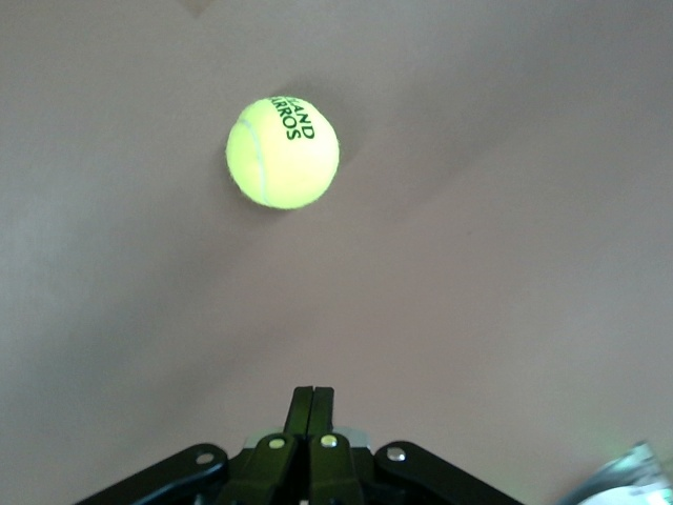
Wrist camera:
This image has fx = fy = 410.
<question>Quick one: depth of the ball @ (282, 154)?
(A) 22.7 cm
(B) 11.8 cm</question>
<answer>A</answer>
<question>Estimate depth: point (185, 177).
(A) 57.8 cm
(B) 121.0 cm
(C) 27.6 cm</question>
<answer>C</answer>
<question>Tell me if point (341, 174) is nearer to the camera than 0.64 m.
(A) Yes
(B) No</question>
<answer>A</answer>
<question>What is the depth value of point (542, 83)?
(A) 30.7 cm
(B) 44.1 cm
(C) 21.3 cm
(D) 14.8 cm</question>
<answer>A</answer>
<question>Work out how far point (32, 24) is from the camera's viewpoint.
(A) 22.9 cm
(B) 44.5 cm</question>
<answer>A</answer>
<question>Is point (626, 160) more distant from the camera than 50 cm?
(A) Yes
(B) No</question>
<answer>B</answer>
